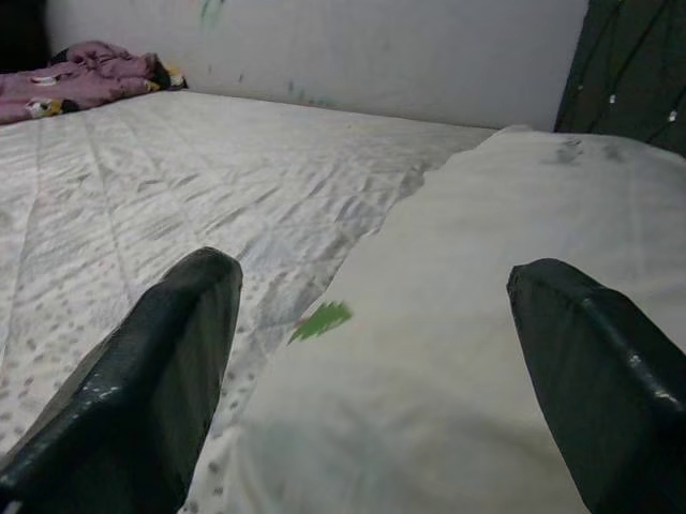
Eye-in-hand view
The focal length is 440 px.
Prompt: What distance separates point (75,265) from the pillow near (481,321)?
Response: 44.5 centimeters.

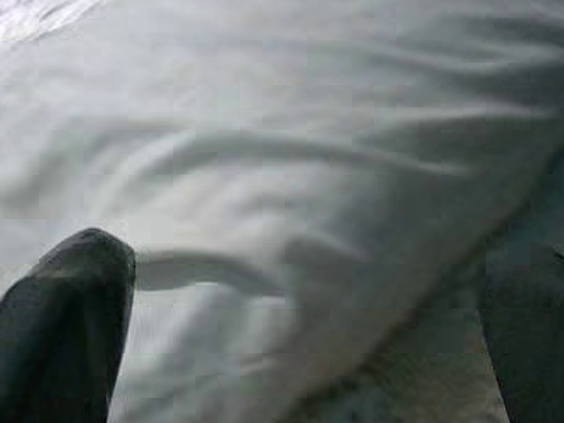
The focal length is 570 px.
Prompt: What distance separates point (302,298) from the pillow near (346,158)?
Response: 6.5 centimeters.

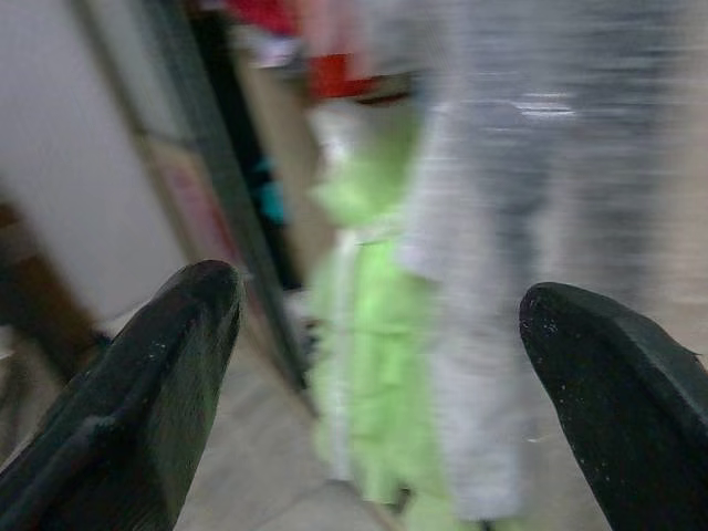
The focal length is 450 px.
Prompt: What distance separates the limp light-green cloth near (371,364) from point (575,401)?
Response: 58.3 centimeters.

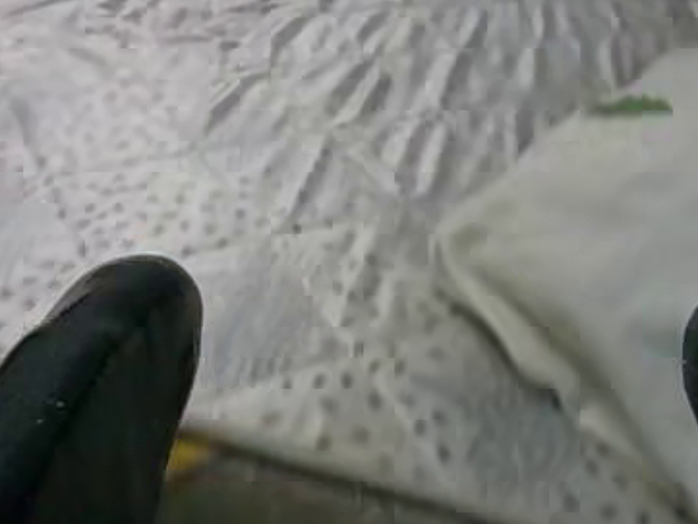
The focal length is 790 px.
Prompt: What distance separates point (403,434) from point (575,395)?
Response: 8.4 centimeters.

